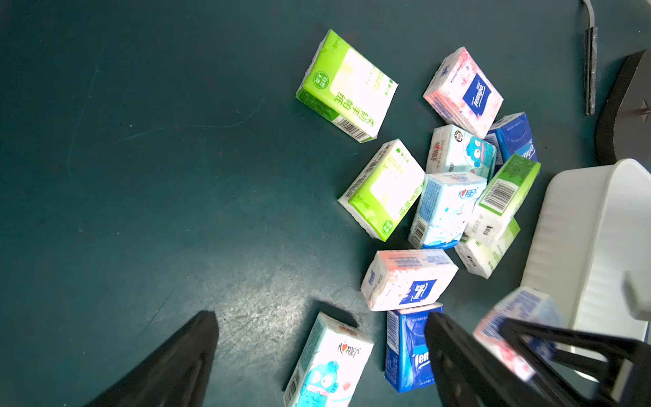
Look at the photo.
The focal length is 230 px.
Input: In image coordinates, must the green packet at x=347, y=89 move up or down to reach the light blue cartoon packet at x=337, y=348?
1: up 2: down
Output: 2
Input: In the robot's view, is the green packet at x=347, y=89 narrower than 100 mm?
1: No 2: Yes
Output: 2
